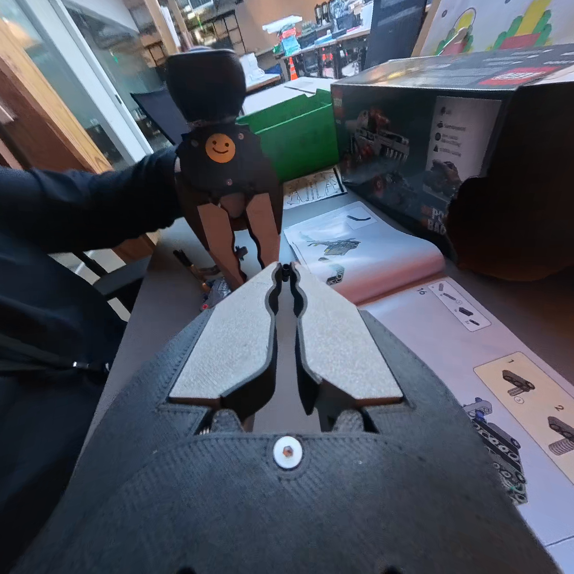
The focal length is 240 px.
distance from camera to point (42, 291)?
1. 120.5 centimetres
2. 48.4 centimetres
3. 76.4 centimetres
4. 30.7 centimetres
4
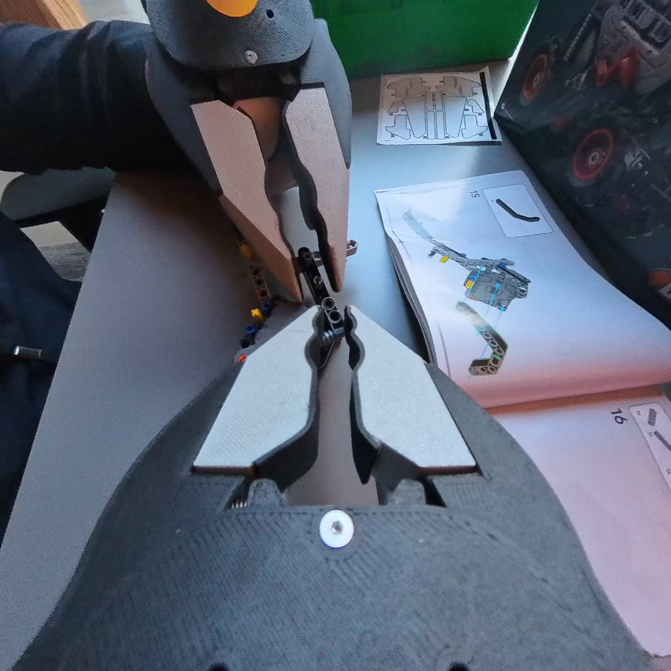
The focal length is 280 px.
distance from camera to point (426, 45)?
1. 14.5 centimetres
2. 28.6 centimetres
2
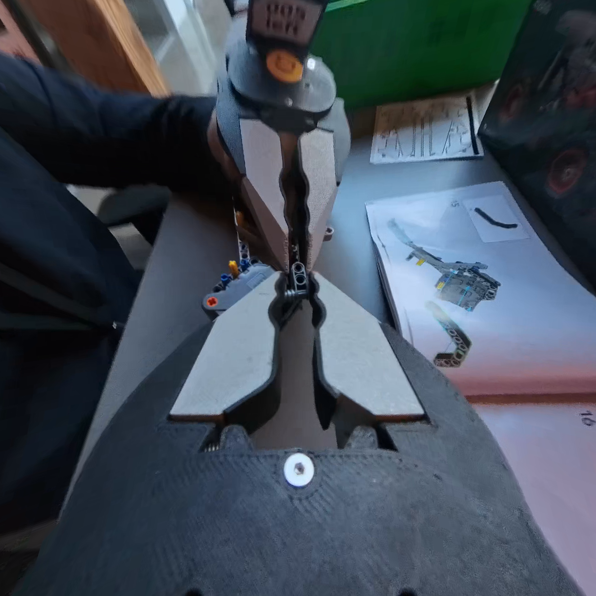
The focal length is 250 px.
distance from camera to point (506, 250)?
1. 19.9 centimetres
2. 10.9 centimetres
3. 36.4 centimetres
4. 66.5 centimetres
1
